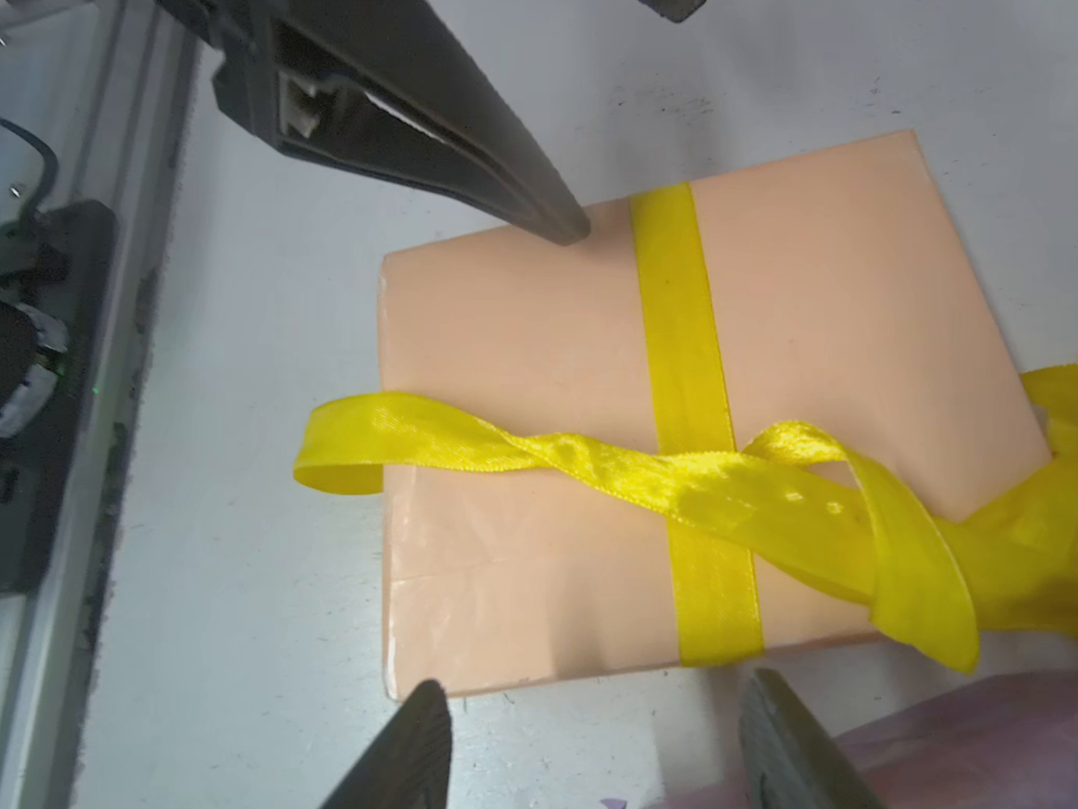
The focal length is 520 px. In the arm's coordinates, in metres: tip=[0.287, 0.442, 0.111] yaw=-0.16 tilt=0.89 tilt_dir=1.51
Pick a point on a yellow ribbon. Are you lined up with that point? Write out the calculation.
Yellow ribbon: pixel (675, 373)
Where the gripper would land if lowered vertically: (570, 685)
Error right in the image ≈ 0.032 m
Error up in the image ≈ 0.077 m
Image right, in the arm's axes = (cos(yaw), sin(yaw)) = (cos(-0.16), sin(-0.16)) = (0.987, -0.159)
Image up, in the arm's axes = (-sin(yaw), cos(yaw)) = (0.159, 0.987)
Move = error right × image right + error up × image up = 0.032 × (0.987, -0.159) + 0.077 × (0.159, 0.987) = (0.044, 0.071) m
New position = tip + move = (0.287, 0.442) + (0.044, 0.071) = (0.331, 0.513) m
Distance to move = √(0.044² + 0.071²) = 0.084 m
Lined up (within 0.02 m)? 0.084 ≥ 0.02, so no
